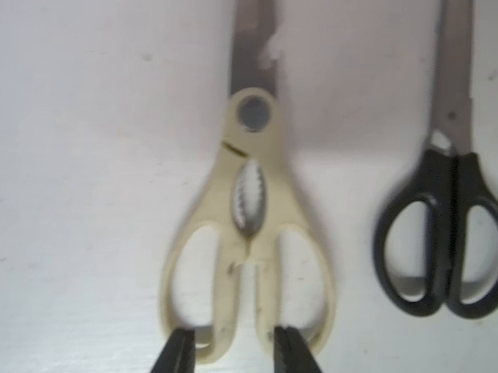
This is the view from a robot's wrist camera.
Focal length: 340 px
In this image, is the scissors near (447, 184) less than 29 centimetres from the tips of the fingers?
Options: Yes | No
Yes
